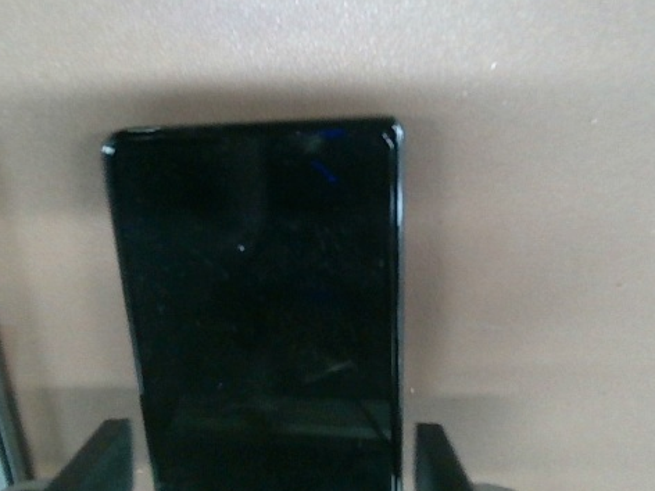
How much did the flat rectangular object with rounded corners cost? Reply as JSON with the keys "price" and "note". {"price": null, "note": "The photo doesn't show what it cost, so I can't tell."}
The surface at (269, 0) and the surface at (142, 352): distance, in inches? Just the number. 3.5
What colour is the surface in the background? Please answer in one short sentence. The surface is a pale greyish beige.
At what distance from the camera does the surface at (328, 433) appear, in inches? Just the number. 5.4
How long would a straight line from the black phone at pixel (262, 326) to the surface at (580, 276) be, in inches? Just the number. 3.3
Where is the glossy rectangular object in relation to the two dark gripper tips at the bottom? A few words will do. Between the two gripper tips
